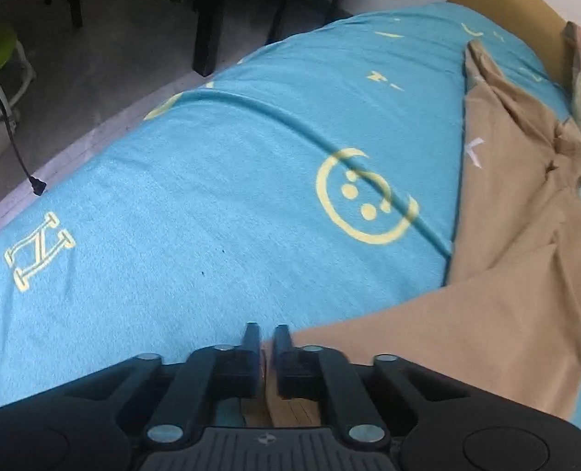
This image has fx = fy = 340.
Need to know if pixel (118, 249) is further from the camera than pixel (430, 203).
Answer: No.
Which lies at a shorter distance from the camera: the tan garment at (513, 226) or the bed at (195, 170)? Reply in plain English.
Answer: The closer one is the bed.
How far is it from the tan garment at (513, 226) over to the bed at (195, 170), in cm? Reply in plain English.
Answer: 26.5 cm
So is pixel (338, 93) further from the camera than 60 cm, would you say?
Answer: No.
